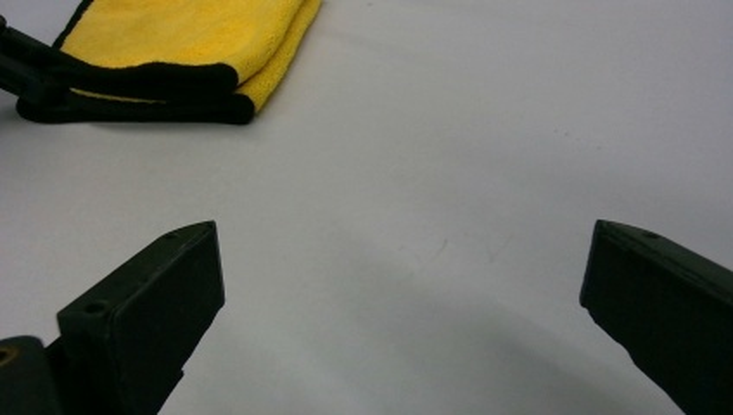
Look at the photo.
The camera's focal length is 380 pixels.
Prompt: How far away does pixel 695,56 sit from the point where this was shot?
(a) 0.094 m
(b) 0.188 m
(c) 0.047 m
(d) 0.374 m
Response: b

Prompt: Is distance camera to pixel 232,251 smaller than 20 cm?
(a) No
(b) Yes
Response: b

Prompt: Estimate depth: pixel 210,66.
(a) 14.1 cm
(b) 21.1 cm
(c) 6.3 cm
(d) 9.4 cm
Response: b

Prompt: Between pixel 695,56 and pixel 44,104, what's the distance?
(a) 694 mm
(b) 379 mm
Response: b

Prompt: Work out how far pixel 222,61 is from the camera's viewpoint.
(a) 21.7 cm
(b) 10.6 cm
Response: a

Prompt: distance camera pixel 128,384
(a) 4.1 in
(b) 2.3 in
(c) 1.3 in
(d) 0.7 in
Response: b

